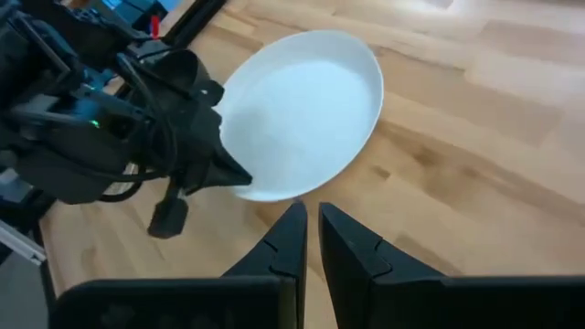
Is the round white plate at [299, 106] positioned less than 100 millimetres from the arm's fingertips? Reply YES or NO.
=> NO
